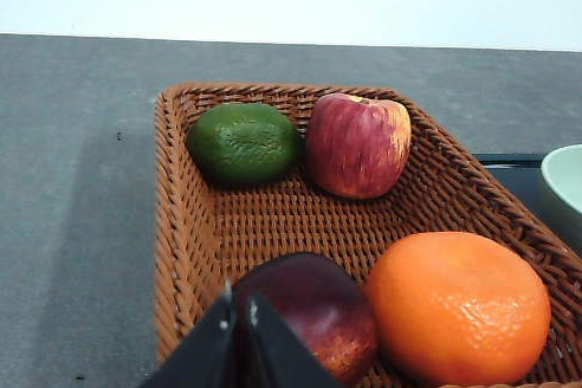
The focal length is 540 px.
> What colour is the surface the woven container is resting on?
The surface is grey.
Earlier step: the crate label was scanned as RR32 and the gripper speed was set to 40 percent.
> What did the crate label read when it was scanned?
The crate label read RR32.
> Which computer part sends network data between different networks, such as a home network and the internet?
A router
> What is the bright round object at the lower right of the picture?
It is an orange.
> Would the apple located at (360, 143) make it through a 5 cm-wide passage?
nope
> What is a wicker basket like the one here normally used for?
Holding or carrying things
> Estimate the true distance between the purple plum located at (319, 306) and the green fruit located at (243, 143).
16.7 cm
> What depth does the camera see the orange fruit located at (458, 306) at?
21.7 cm
